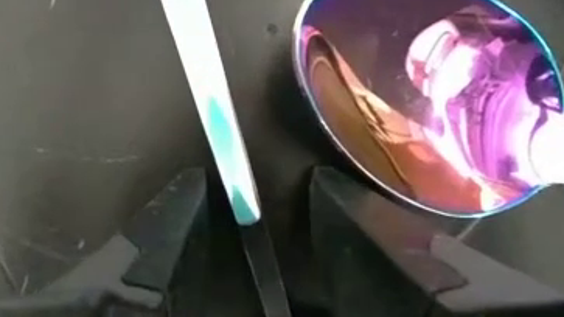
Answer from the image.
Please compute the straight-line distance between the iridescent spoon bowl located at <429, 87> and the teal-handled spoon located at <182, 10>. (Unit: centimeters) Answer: 5.0 cm
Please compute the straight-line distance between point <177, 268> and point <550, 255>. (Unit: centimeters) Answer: 8.0 cm
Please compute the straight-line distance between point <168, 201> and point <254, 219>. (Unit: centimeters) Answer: 2.2 cm
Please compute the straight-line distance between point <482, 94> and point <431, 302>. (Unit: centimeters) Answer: 4.6 cm
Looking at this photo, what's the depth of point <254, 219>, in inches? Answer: Close to 4.0 in.
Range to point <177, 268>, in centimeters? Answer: That's 6.5 cm.
